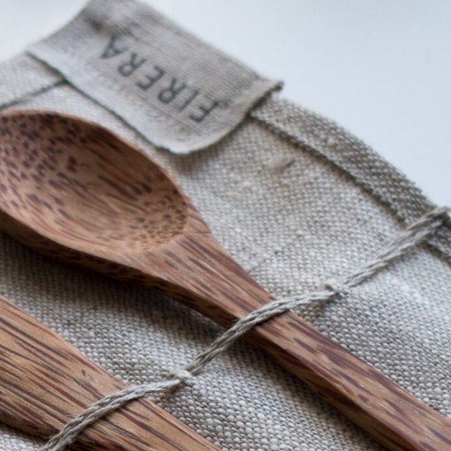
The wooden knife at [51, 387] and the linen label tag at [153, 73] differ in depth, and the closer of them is the wooden knife.
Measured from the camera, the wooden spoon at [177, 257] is 47 centimetres away.
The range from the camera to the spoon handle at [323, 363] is 45 centimetres.
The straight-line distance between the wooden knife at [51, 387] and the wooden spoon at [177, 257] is 5 centimetres.
